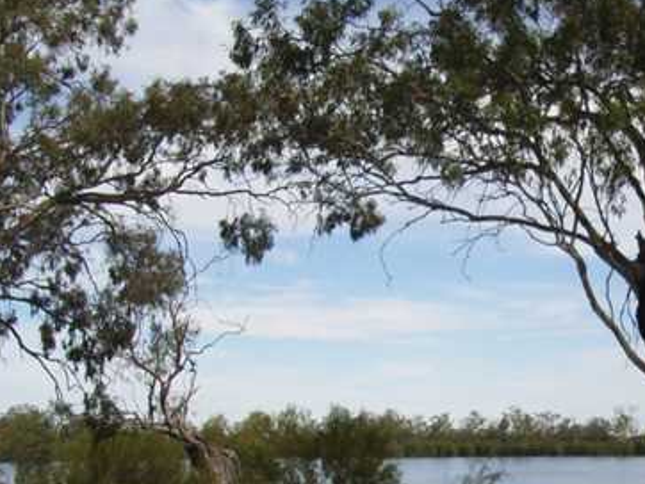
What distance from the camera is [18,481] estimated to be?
19783 mm

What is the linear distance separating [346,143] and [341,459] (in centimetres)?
336

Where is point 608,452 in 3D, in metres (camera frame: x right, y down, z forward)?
(11.83, 8.75, 51.26)

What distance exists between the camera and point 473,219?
43.4ft

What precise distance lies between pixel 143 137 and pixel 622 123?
9.08m

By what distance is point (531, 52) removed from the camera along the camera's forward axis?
1227 centimetres

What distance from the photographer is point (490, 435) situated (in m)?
31.6

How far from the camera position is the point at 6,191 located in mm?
18544

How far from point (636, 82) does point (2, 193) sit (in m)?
9.70

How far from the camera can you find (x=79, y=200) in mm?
19160

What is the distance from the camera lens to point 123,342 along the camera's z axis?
19030 mm

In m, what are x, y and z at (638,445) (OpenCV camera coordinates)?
(5.65, 3.65, 22.05)

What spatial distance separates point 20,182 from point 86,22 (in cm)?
355

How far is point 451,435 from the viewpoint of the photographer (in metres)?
38.3

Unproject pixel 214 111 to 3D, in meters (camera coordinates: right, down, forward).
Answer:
(-1.47, -1.81, 18.26)

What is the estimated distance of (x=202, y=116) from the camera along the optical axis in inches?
730
